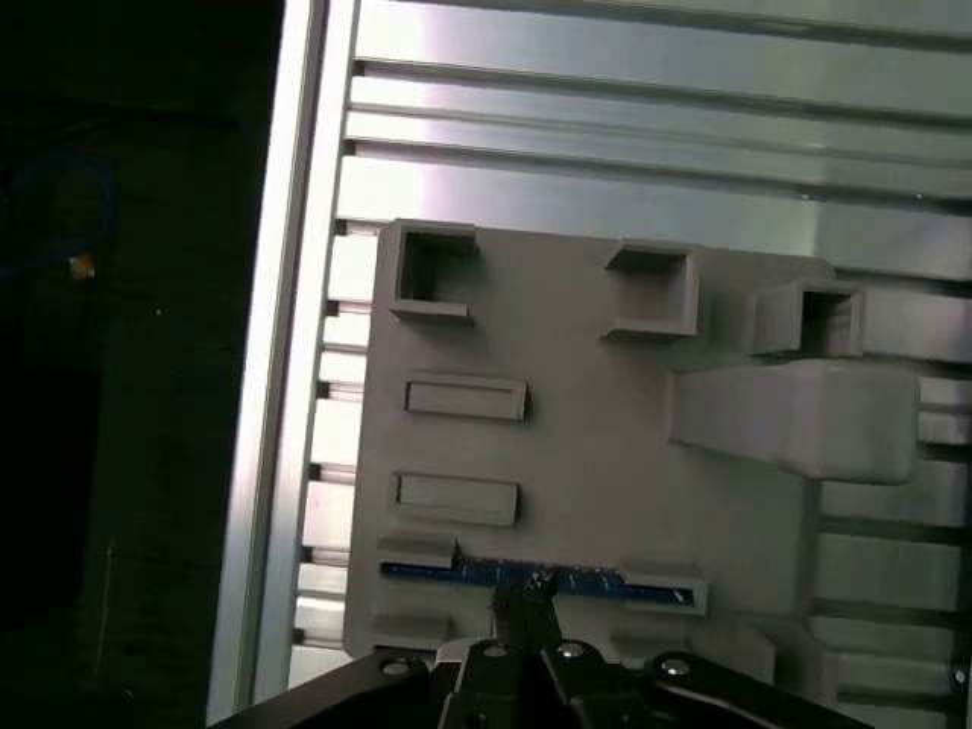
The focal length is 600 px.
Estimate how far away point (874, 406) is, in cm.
14.2
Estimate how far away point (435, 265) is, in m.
0.28
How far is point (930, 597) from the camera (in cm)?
28.3
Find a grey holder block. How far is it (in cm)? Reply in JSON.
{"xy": [798, 307], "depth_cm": 24.2}
